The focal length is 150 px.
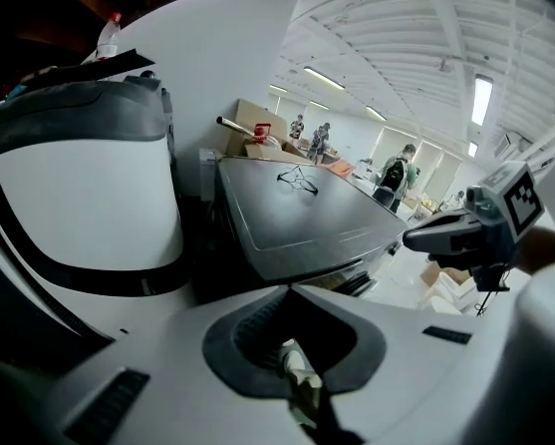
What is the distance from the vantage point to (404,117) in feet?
9.766

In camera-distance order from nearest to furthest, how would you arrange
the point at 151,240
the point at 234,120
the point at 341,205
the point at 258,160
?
the point at 151,240
the point at 341,205
the point at 258,160
the point at 234,120

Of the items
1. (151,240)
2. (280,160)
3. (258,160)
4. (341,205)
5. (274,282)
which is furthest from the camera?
(280,160)

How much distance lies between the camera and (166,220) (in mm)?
299

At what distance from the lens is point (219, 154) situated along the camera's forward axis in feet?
3.440

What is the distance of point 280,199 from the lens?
1.205ft

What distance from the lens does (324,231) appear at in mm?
300

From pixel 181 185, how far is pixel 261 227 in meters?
1.445

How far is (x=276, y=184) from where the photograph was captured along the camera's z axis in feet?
1.418

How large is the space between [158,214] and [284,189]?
31.6 centimetres

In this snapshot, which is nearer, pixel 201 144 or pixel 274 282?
pixel 274 282

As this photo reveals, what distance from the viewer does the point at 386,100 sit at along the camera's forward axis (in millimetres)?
2604

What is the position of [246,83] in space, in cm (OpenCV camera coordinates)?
(-28.6, -119.8, 99.2)

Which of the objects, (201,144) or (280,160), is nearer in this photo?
(280,160)

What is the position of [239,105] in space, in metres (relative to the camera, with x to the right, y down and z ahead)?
(-0.338, -0.999, 1.063)

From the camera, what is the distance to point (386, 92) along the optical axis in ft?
7.327

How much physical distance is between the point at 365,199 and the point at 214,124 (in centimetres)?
132.4

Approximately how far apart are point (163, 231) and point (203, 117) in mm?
1231

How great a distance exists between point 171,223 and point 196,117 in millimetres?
1192

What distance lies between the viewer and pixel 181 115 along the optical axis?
0.935 metres

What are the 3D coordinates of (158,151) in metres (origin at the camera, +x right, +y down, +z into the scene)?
(-0.226, -0.131, 0.226)

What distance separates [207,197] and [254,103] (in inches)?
38.07

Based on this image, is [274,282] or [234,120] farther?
[234,120]
